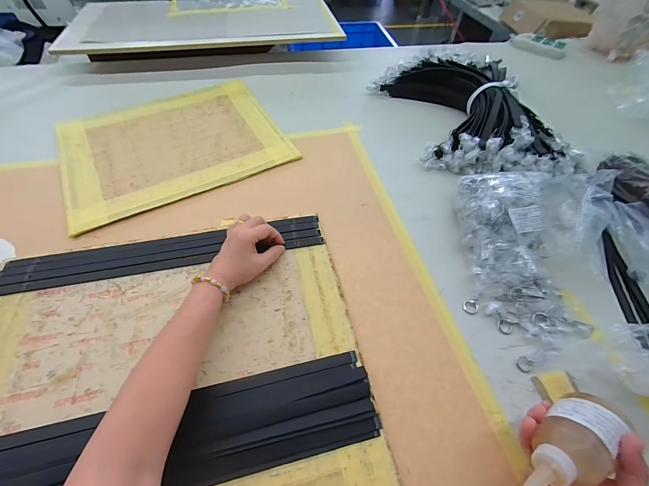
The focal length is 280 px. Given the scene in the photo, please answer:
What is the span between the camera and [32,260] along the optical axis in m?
0.458

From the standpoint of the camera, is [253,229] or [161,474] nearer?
[161,474]

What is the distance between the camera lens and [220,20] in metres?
0.975

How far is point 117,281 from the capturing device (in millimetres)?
447

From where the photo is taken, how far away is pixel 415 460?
1.082ft

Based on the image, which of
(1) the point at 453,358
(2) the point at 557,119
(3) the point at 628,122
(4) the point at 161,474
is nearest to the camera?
(4) the point at 161,474

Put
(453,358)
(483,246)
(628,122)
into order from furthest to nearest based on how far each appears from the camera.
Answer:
(628,122) > (483,246) > (453,358)

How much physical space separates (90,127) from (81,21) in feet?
1.652

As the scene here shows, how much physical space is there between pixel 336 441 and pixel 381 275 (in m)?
0.247

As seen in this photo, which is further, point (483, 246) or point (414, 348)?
point (483, 246)

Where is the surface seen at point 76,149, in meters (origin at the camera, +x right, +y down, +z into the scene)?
(-0.558, -0.212, 0.633)

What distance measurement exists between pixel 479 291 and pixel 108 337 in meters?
0.554

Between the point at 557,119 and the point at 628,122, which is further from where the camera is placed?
the point at 557,119

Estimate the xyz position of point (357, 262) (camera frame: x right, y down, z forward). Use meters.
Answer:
(0.058, 0.035, 0.493)

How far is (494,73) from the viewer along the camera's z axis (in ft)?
2.642

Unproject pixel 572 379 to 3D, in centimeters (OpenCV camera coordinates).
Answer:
(33.9, 18.8, 38.5)

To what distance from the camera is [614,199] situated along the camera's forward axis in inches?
19.68

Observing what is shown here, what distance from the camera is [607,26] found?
1025 mm

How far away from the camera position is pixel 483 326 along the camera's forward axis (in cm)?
43.7

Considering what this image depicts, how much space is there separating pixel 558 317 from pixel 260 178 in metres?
0.589

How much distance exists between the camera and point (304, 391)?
1.188 ft

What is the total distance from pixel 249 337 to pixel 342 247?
0.220 metres

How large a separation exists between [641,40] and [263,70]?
1.347 m
